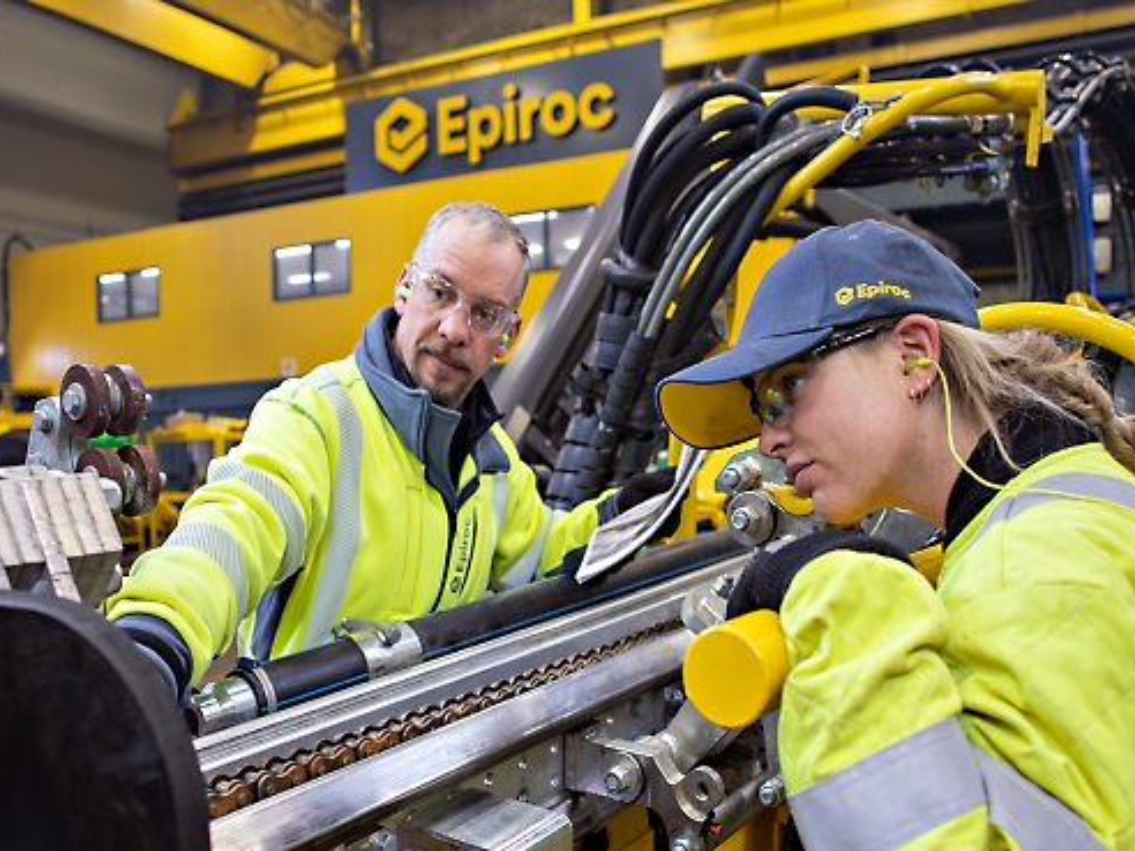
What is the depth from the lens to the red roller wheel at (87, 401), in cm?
99.0
